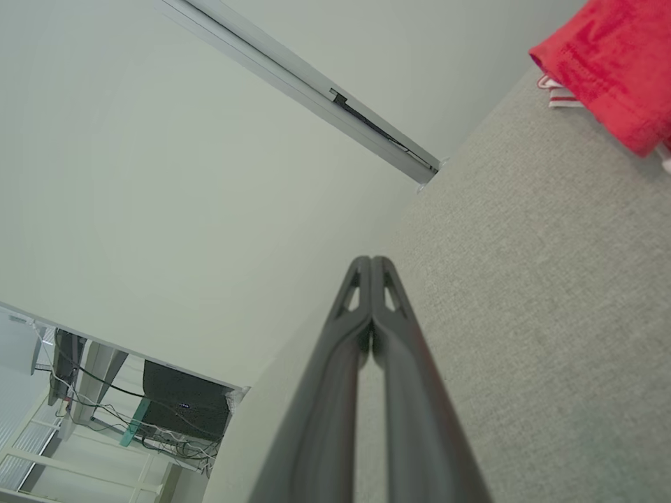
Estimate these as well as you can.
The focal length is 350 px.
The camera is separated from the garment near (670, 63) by 12.7 cm.
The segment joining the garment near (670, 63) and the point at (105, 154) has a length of 88.5 cm.
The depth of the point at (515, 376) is 17.4 cm.
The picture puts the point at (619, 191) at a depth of 16.7 cm.
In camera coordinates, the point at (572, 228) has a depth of 18.3 cm.
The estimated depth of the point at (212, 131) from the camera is 69.5 cm.
